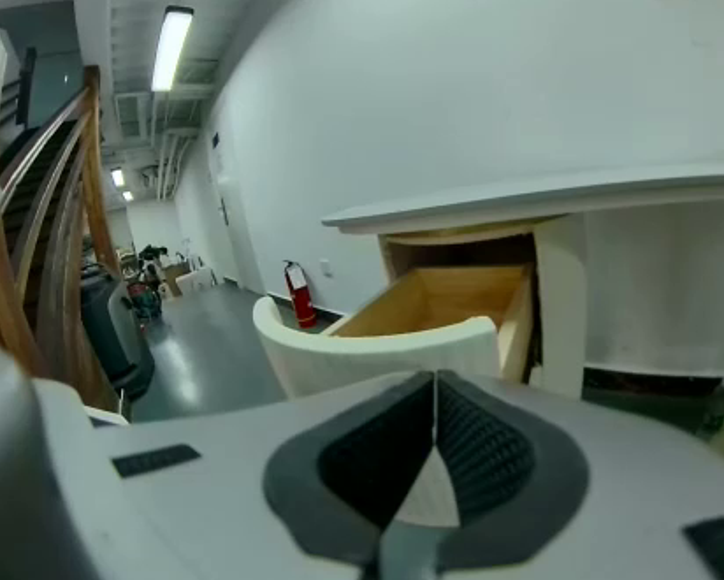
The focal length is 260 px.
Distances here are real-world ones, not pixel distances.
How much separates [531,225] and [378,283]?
1.086 metres

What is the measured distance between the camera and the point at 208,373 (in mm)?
1778

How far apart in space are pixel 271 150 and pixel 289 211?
0.453m

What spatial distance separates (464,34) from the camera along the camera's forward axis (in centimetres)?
55.6

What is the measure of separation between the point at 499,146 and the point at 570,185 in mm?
639

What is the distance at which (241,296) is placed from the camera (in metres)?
3.210

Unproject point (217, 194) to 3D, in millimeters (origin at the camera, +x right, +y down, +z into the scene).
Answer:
(-1813, -1074, 3069)

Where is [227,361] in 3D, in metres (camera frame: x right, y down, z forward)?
(-0.938, 0.505, 1.873)

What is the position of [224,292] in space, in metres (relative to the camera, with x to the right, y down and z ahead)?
(-1.877, 0.079, 3.650)

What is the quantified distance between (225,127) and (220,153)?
1.208ft

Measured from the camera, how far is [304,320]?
1.905 metres

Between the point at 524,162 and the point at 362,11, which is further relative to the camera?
the point at 362,11

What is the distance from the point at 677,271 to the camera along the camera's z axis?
0.386 m

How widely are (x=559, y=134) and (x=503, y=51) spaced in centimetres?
31.9

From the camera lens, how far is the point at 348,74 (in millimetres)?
975

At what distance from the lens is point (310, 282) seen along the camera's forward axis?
1.895 m

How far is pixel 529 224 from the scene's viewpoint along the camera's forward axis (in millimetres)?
260

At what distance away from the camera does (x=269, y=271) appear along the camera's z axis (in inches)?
95.32

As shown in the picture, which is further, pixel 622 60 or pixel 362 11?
pixel 362 11

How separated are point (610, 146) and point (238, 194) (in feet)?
9.217

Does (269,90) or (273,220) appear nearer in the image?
(269,90)

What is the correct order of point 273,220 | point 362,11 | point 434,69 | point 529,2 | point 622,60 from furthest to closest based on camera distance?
1. point 273,220
2. point 362,11
3. point 434,69
4. point 529,2
5. point 622,60

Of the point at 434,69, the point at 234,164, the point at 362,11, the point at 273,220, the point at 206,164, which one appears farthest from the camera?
the point at 206,164
